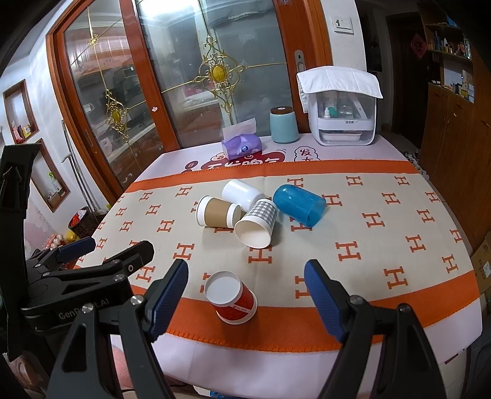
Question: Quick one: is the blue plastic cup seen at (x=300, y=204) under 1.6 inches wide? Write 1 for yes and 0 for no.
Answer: 0

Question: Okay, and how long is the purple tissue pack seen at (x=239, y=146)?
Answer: around 5.7 inches

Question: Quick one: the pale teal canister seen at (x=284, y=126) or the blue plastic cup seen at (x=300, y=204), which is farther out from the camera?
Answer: the pale teal canister

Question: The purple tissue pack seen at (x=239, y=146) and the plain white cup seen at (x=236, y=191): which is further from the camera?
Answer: the purple tissue pack

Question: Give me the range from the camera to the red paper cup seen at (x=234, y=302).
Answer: around 9.1 inches

